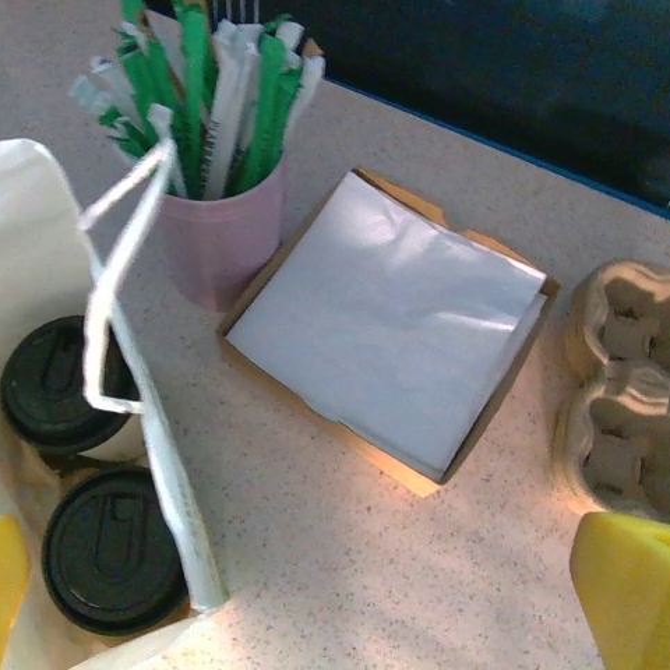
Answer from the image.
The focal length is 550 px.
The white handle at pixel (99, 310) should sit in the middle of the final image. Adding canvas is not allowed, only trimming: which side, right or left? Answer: right
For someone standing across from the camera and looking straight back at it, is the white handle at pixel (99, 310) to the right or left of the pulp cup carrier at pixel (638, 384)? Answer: right
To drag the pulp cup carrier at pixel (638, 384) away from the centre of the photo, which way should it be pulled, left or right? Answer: right
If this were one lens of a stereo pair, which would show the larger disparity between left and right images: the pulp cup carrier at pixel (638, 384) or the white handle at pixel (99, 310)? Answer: the white handle
